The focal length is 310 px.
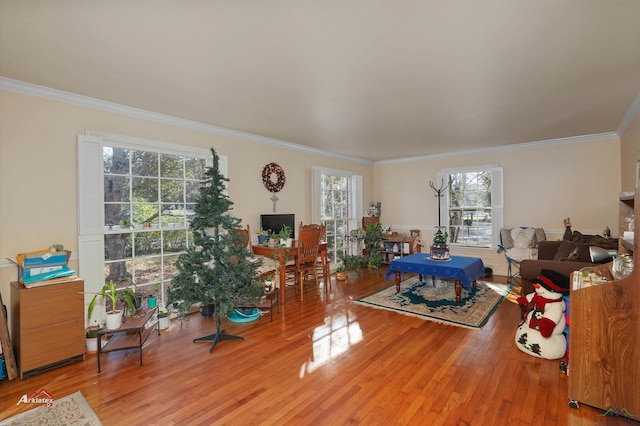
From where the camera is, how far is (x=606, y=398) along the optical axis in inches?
79.7

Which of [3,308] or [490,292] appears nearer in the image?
[3,308]

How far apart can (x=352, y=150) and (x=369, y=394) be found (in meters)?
4.71

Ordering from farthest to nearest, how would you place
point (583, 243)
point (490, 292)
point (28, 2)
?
point (490, 292)
point (583, 243)
point (28, 2)

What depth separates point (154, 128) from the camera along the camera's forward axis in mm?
3803

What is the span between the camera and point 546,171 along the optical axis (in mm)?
5547

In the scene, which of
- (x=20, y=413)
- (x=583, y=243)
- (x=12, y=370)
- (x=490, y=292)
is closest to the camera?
(x=20, y=413)

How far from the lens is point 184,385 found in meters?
2.42

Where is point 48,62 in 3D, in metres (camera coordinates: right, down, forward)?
(-2.14, -1.19, 2.45)

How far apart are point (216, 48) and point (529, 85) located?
112 inches

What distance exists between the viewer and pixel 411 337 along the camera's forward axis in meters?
3.23

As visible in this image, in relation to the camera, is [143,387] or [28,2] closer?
[28,2]

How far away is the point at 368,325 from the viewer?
140 inches

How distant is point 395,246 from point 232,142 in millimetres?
3998

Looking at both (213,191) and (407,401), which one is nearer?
(407,401)

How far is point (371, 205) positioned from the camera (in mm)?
7508

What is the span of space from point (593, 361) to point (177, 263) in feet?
11.5

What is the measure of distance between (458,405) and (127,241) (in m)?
3.65

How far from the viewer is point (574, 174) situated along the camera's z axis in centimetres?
529

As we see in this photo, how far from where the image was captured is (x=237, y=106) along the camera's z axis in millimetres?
3518

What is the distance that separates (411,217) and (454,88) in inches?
175

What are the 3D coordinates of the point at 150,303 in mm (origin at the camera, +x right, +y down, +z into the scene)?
(-1934, 1033, 3549)

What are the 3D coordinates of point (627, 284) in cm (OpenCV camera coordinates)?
(197, 46, 199)
